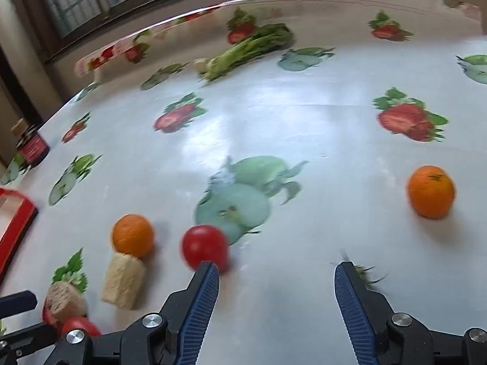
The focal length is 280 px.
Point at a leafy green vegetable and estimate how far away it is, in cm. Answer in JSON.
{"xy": [249, 50], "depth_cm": 38.1}
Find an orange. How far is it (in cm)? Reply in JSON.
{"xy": [432, 192], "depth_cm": 15.5}
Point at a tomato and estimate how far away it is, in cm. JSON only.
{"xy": [205, 246], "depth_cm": 16.0}
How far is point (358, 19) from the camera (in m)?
0.404
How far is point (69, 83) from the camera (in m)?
1.539
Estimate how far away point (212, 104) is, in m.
0.320
